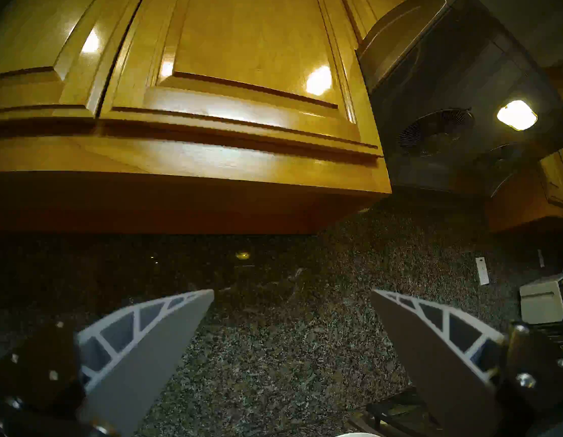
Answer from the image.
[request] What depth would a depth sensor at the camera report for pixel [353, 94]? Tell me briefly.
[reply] About 41.6 cm from the camera.
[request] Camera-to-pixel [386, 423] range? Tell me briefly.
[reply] 41.7 cm or so.
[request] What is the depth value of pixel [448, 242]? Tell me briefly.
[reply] Depth: 84.0 cm.
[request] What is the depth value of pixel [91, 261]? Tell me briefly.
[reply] 45.6 cm from the camera.
